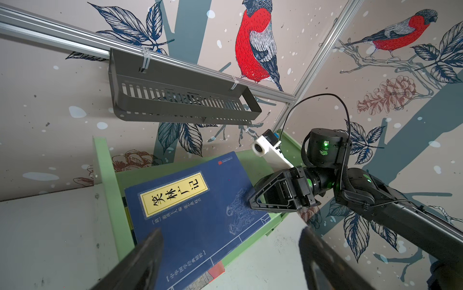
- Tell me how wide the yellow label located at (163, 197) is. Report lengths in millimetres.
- Roughly 29 millimetres.
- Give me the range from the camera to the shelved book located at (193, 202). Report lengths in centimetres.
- That's 23.5 centimetres.
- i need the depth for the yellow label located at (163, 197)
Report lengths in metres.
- 0.221 metres from the camera.
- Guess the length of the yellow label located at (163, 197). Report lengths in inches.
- I'd put the yellow label located at (163, 197) at 3.5 inches.
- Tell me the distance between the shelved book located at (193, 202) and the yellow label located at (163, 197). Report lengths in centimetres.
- Close to 4.3 centimetres.
